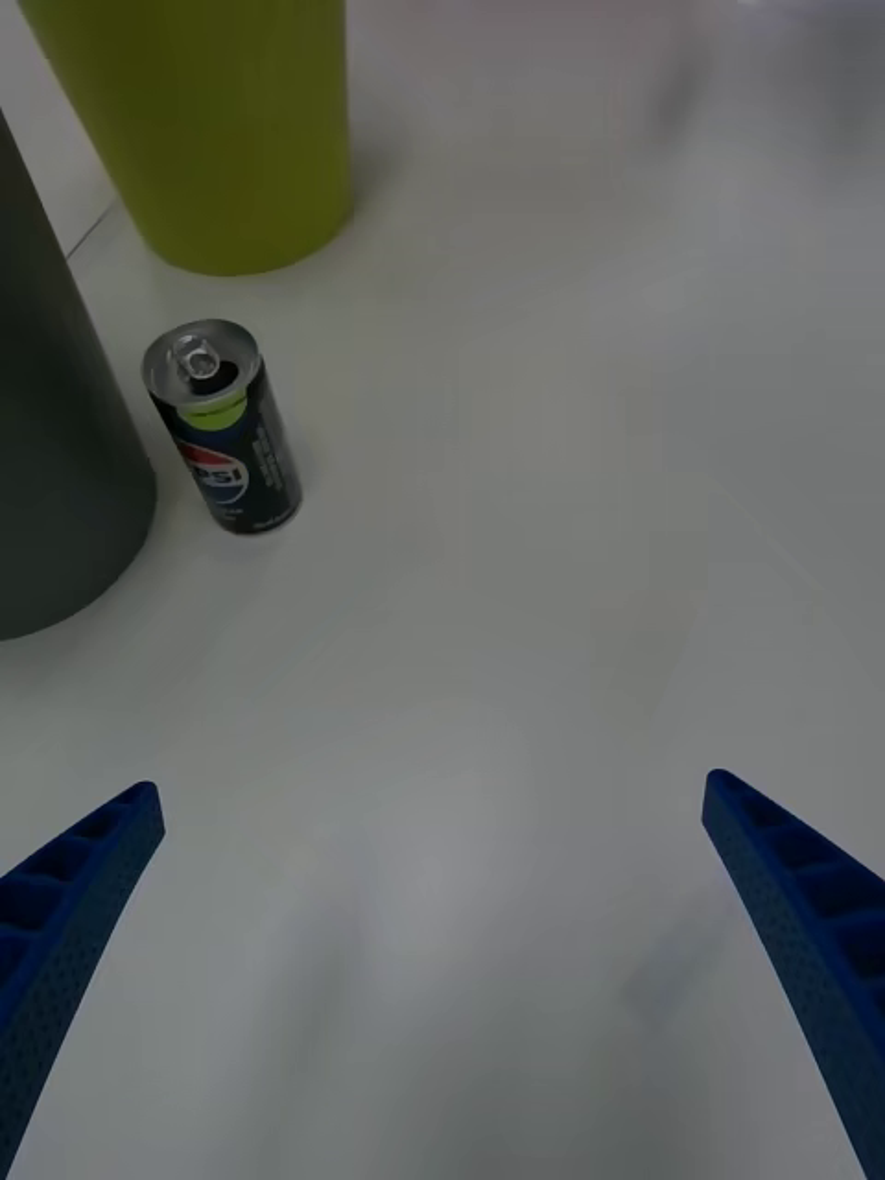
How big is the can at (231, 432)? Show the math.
Actual size: about 11.2 cm
Edges: (183, 324), (274, 528)
Size in pixels = sqrt((274 - 183)^2 + (528 - 324)^2) = 223 px
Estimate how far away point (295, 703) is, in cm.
35.3
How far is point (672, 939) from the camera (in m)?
0.304
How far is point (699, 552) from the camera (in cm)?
38.7
